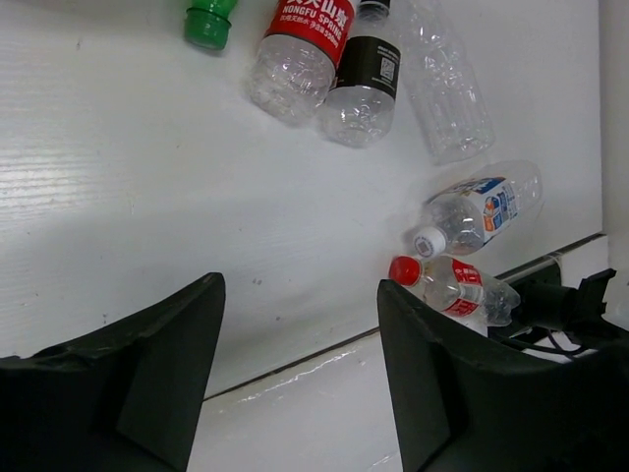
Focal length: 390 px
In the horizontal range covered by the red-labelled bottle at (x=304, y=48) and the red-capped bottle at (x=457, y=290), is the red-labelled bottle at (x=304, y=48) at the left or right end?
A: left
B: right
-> A
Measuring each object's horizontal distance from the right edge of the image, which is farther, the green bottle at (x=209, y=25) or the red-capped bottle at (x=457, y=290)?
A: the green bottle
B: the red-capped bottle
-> A
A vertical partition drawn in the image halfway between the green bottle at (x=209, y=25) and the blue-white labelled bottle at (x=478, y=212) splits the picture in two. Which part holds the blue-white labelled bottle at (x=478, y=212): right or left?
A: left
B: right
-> B
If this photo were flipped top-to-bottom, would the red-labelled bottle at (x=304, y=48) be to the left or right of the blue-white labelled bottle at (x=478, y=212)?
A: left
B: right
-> A
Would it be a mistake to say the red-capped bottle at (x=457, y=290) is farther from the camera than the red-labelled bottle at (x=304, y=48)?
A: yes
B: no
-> B
